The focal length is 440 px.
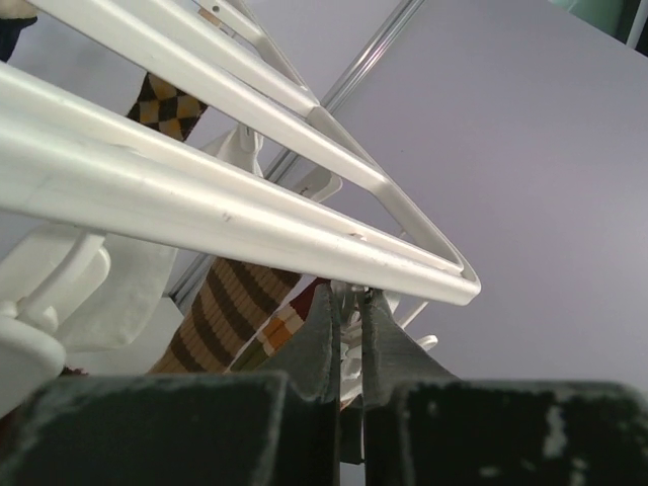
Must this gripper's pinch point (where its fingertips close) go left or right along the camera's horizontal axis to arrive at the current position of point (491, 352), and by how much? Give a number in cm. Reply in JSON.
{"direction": "right", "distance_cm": 27.7}

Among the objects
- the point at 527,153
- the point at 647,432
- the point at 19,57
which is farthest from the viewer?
the point at 527,153

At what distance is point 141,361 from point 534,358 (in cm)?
65.8

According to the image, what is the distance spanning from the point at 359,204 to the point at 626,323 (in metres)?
0.512

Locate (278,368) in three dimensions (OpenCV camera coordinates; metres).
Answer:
(-0.008, 0.024, 0.085)

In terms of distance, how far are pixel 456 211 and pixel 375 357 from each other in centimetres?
74.8

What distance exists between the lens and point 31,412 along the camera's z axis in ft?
0.119

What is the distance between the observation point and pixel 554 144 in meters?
0.733

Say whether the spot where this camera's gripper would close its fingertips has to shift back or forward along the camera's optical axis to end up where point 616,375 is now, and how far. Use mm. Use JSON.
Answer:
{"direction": "forward", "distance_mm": 494}

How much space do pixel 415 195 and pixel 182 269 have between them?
0.525m

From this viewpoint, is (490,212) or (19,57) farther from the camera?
(490,212)

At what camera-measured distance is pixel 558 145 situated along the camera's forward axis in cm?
73.0

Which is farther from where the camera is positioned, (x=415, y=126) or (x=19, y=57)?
(x=415, y=126)

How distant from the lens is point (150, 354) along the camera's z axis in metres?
0.786

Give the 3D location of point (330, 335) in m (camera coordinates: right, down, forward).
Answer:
(0.002, 0.022, 0.102)

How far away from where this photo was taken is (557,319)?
2.258 ft

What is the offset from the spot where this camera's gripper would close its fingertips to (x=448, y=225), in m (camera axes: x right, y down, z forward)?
(0.221, -0.051, 0.644)

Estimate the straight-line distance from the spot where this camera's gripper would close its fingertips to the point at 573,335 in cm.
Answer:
67.2

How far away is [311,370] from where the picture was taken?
0.080 m

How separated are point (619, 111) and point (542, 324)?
38.4 centimetres

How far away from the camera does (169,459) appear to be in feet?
0.106

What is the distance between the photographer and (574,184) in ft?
2.327

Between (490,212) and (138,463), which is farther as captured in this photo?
(490,212)

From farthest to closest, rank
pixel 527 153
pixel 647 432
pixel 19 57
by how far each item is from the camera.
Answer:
pixel 527 153
pixel 19 57
pixel 647 432

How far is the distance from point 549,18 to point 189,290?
2.982 feet

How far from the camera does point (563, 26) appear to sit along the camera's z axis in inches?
29.73

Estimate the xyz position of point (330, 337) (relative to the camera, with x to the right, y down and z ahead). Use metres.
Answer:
(0.002, 0.022, 0.101)
